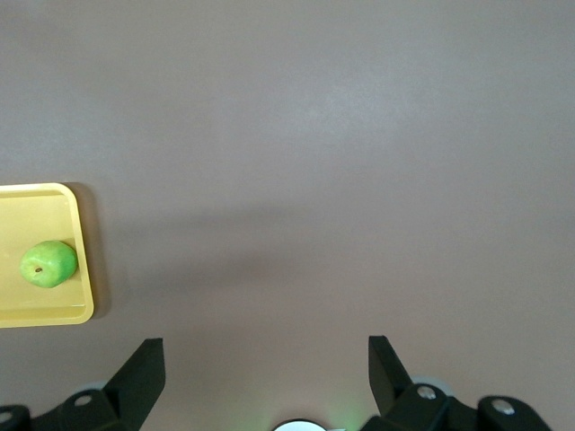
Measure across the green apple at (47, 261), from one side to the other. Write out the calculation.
Real span ≈ 7.6 cm
Edge pixels: (37, 245), (61, 283)
Span in the image = √((61 − 37)² + (283 − 245)²) = 45 px
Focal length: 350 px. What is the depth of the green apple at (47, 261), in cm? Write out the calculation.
Depth = focal length × real span ÷ span in the image = 350 × 7.6 ÷ 45 = 59.1 cm
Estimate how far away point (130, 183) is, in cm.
62.2
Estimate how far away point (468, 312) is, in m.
0.655
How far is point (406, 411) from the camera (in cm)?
9.7
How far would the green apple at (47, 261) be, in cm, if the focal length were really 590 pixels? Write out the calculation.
Depth = focal length × real span ÷ span in the image = 590 × 7.6 ÷ 45 = 99.6 cm
